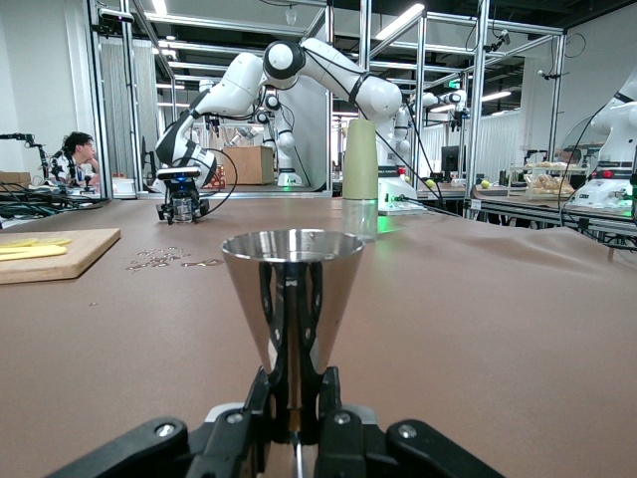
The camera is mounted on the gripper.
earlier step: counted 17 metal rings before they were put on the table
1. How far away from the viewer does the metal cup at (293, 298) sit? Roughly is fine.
About 11 cm.
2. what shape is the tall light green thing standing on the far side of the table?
a tapered cone
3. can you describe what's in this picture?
a gripper holds a shiny metal cup over a brown-covered table, with white robot arms, metal frames and a person sitting in the background.
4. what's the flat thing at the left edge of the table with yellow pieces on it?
a wooden cutting board
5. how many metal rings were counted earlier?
17 metal rings were counted.
